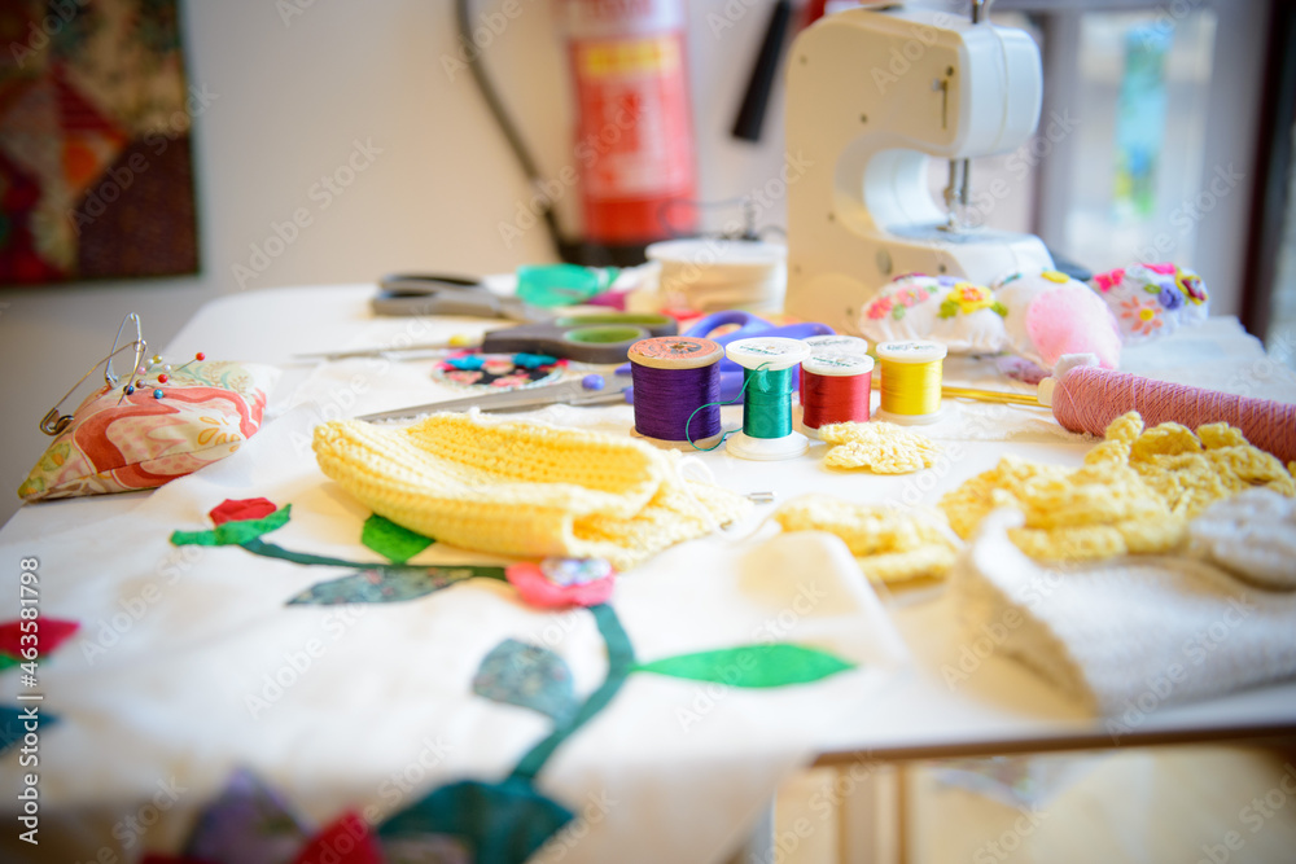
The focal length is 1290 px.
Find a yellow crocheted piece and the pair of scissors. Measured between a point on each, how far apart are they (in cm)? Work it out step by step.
Yellow crocheted piece: at (524, 487), depth ≈ 37.9 cm
Pair of scissors: at (622, 373), depth ≈ 51.2 cm
Offset across the image ≈ 4.8 cm
Depth offset = 51.2 − 37.9 = 13.3 cm
Straight-line distance = √(offset across the image² + depth offset²) = √(4.8² + 13.3²) = 14.1 cm
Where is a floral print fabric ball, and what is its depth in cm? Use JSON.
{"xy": [1152, 298], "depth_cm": 50.6}
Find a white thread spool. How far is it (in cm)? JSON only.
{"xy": [721, 275], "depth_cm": 63.3}
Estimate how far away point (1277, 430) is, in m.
0.398
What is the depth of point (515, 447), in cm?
40.8
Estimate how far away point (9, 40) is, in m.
0.813
